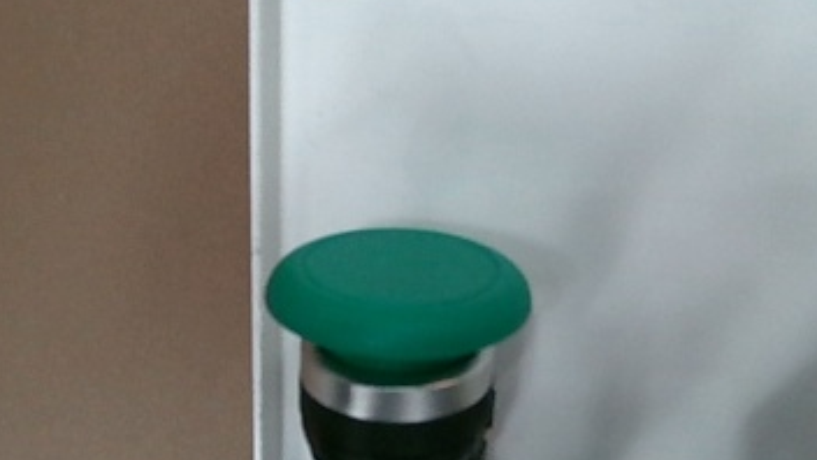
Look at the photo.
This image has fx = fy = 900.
> Would the green button make it through a 2 cm-wide passage? (yes/no)
no
